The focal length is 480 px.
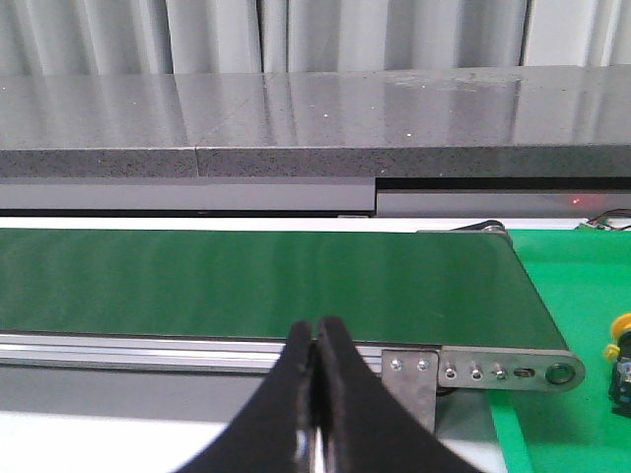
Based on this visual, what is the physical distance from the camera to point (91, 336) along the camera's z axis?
12.38 inches

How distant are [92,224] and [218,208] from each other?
16.0 centimetres

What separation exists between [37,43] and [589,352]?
1281 millimetres

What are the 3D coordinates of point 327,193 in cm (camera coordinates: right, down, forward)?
(2.0, -4.0, 61.8)

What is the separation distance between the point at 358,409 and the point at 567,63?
4.007 ft

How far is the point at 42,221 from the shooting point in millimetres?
637

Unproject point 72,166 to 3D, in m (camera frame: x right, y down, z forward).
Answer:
(-0.300, -0.074, 0.612)

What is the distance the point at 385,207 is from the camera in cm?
62.5

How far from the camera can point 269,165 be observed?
59.2cm

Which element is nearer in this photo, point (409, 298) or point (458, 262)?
point (409, 298)

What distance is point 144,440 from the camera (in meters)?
0.32

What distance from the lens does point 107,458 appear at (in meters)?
0.31

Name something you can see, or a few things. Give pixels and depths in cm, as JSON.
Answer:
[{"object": "green mat", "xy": [582, 297], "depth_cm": 44.7}, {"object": "button", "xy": [621, 356], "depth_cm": 33.1}]

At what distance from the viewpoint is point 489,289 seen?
1.130 feet

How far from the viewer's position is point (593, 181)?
59.3 centimetres

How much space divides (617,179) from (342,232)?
380 mm

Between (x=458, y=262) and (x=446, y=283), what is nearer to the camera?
(x=446, y=283)

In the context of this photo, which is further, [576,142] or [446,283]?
[576,142]
